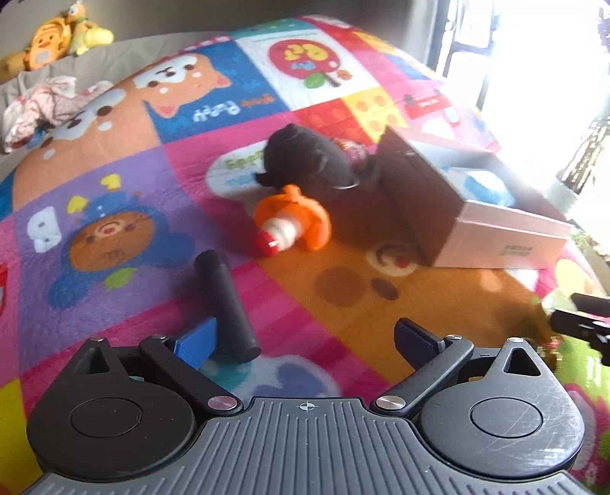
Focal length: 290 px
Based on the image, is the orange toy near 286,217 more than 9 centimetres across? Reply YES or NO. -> NO
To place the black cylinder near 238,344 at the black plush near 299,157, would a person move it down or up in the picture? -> up
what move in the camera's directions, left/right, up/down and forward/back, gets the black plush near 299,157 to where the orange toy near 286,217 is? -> 0.9 centimetres to the left, 5.4 centimetres down, 2.1 centimetres back
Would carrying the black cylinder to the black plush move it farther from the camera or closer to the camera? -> farther
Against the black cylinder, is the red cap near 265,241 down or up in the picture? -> up
